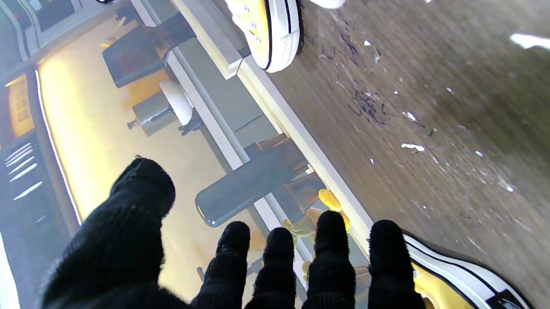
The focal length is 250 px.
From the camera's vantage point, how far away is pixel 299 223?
458 mm

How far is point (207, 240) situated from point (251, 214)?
0.096 metres

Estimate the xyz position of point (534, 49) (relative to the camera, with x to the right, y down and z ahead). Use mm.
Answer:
(90, -36, 87)

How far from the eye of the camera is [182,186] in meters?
0.501

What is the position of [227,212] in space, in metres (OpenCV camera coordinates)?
(-0.093, 0.114, 0.474)

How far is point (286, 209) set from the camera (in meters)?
0.471

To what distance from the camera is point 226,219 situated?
469 millimetres

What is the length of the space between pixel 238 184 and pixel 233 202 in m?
0.038

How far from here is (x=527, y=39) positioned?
0.087 m

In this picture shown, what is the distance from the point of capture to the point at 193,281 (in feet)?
1.424

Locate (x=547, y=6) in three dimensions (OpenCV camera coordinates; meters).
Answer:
(0.082, -0.045, 0.076)

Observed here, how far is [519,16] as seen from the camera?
0.086 meters

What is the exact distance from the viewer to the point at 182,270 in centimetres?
44.2

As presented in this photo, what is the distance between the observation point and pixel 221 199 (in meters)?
0.486
